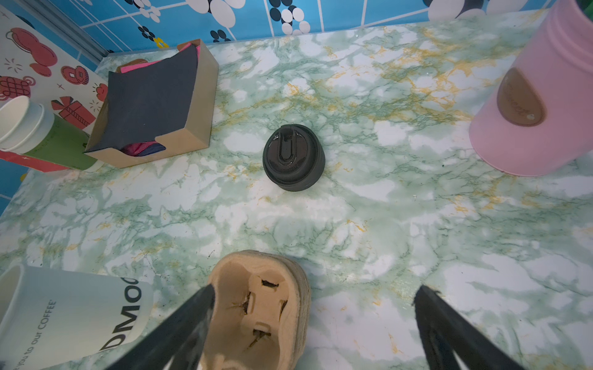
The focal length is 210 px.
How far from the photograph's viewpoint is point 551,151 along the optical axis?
208 mm

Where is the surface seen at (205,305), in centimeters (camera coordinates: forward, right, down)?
(9.5, -4.7, 5.3)

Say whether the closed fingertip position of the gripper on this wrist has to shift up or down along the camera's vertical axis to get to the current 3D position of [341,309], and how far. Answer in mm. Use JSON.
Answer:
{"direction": "down", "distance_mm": 89}

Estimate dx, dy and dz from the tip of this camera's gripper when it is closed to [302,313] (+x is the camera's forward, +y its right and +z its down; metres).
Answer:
(0.096, -0.006, 0.064)

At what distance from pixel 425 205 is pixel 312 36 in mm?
378

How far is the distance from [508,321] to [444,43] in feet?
1.253

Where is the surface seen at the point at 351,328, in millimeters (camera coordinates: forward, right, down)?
(233, 48, 156)

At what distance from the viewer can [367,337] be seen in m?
0.227

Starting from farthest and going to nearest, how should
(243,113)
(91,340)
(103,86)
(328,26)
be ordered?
(103,86), (328,26), (243,113), (91,340)

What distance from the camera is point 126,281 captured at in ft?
0.763

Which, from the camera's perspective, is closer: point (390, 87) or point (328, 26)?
point (390, 87)

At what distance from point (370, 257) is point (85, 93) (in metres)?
0.681

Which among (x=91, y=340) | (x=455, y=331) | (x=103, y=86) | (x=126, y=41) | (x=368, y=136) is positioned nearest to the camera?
(x=455, y=331)

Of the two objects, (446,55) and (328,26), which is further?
(328,26)

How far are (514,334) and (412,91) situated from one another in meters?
0.306

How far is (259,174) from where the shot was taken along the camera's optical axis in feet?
1.091

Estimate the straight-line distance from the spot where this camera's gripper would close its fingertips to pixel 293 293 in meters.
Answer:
0.103

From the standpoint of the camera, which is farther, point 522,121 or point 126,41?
point 126,41

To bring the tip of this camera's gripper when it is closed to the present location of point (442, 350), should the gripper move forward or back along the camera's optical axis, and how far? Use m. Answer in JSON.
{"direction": "back", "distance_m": 0.020}

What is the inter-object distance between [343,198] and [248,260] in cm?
14.6

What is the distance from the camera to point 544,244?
22.5cm

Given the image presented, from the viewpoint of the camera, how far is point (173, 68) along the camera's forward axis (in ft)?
1.331

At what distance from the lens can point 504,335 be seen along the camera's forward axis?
8.09 inches

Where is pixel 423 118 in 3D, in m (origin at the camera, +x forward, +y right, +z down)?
(0.309, 0.171, -0.087)

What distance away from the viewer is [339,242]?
26.9cm

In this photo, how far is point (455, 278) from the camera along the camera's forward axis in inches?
9.08

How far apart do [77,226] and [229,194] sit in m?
0.301
